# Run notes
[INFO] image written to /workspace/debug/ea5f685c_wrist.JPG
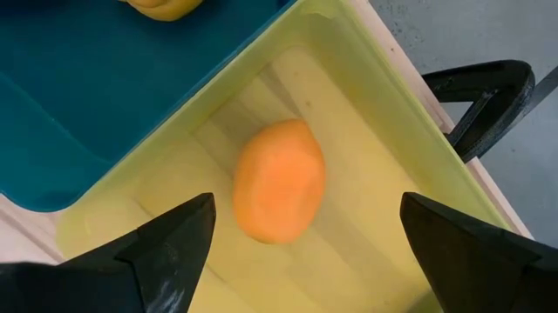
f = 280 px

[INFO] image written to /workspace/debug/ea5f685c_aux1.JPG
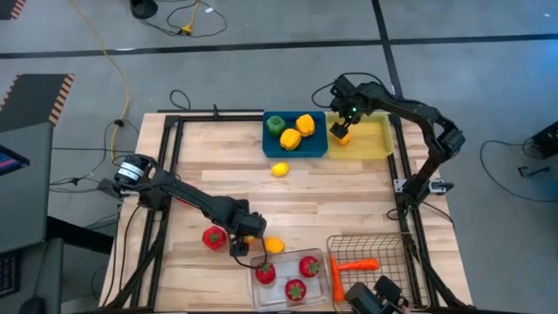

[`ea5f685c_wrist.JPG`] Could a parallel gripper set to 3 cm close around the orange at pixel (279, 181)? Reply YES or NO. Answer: NO
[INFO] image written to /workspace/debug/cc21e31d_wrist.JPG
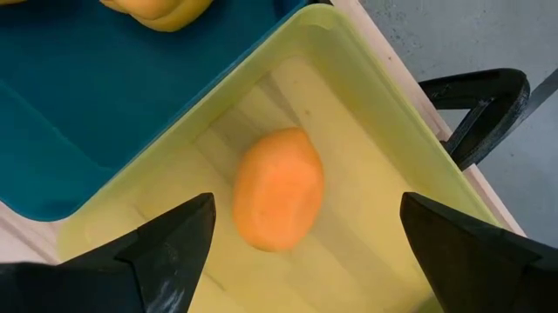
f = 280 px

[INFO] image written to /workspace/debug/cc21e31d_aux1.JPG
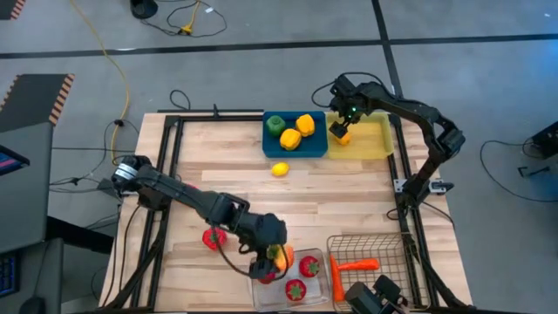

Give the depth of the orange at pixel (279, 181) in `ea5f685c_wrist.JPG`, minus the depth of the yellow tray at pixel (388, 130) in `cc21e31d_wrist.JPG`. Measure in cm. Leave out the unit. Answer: -4.6
